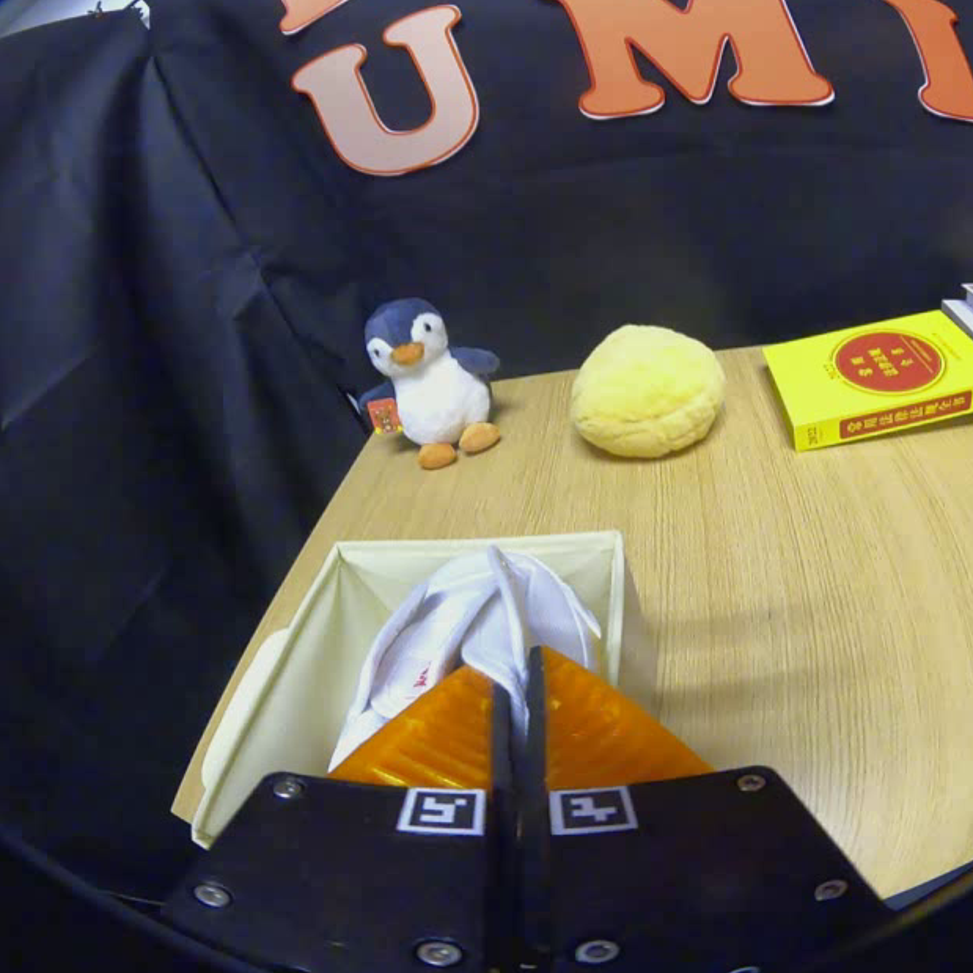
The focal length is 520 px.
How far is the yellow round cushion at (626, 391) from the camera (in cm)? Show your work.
True size ≈ 15.3 cm
Edges: (572, 391), (722, 391)
Apparent size = 722 − 572 = 150 px
Depth = focal length × true size ÷ apparent size = 520 × 15.3 ÷ 150 = 53.0 cm
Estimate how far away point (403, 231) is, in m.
0.764
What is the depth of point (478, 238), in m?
0.738
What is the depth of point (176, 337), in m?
0.777
